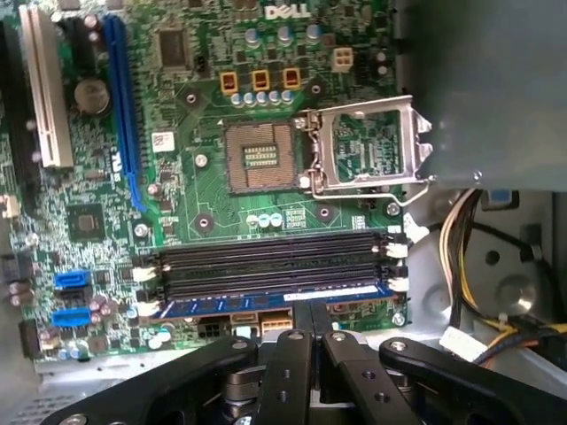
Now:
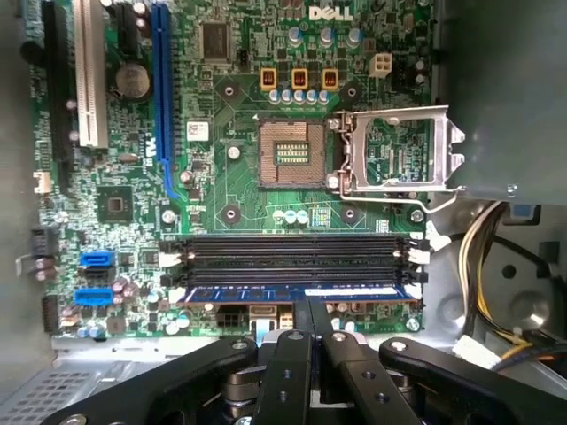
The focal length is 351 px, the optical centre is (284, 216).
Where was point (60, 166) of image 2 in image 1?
[25, 188]
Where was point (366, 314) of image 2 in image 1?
[350, 313]
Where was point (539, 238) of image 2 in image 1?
[519, 221]
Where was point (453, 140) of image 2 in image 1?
[419, 130]
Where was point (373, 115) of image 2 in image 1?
[338, 111]
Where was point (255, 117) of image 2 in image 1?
[220, 122]
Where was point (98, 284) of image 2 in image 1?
[76, 304]
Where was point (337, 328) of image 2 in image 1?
hidden
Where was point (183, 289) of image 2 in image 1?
[159, 304]
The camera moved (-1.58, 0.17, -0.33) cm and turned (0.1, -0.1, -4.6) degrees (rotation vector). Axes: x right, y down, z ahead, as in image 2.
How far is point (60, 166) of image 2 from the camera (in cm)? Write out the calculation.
Match in image 1: (25, 188)
Lens distortion: small
Without the rotation = (25, 188) rotated by (-0.1, 0.1, 4.6) degrees = (29, 168)
Shift in x = 29 − 60 = -31 px
Pixels from centre = 29 − 284 = -255 px
Depth = (focal length × move right − pixels from centre × move ahead) ÷ shift = (351 × (-1.58) − (-255) × (-0.33)) ÷ (-31) = (-554.58 − 84.15) ÷ (-31) = -638.73 ÷ (-31) = 20.6 cm
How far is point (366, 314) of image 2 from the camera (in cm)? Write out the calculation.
Match in image 1: (350, 313)
Lens distortion: small
Without the rotation = (350, 313) rotated by (-0.1, 0.1, 4.6) degrees = (343, 319)
Shift in x = 343 − 366 = -23 px
Pixels from centre = 343 − 284 = 59 px
Depth = (focal length × move right − pixels from centre × move ahead) ÷ shift = (351 × (-1.58) − 59 × (-0.33)) ÷ (-23) = (-554.58 − (-19.47)) ÷ (-23) = -535.11 ÷ (-23) = 23.3 cm
